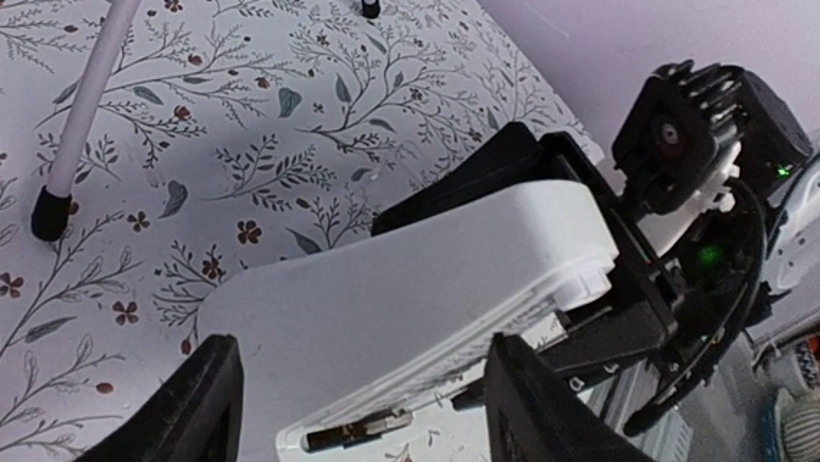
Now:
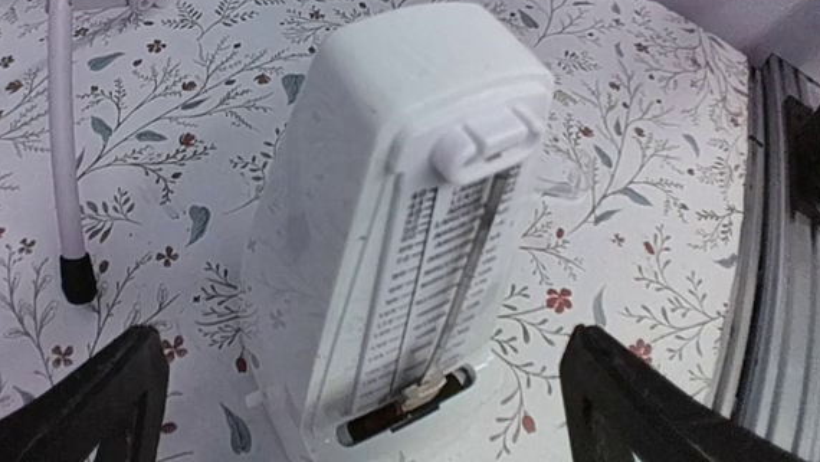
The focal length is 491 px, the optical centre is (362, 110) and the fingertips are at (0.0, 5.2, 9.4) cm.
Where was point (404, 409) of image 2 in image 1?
[364, 432]
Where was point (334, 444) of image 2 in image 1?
[299, 448]
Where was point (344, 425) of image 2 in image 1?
[315, 433]
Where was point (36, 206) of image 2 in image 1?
[16, 119]
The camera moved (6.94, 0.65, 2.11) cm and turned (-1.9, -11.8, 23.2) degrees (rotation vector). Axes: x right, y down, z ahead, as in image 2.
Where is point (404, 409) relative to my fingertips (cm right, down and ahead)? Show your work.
In image 1: (364, 432)
Lens distortion: too large to triangulate
Estimated depth ≈ 14.4 cm
Right of the camera ≈ 1.4 cm
Down from the camera ≈ 10.0 cm
From the fingertips = (right, down, depth) − fingertips = (1.4, 10.0, 14.4) − (0.0, 5.2, 9.4) = (1.4, 4.8, 5.0) cm
Between the fingers? no
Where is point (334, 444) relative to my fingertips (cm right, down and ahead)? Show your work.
In image 1: (299, 448)
Lens distortion: too large to triangulate
Estimated depth ≈ 14.0 cm
Right of the camera ≈ -1.0 cm
Down from the camera ≈ 11.3 cm
From the fingertips = (right, down, depth) − fingertips = (-1.0, 11.3, 14.0) − (0.0, 5.2, 9.4) = (-1.0, 6.1, 4.6) cm
Between the fingers? no
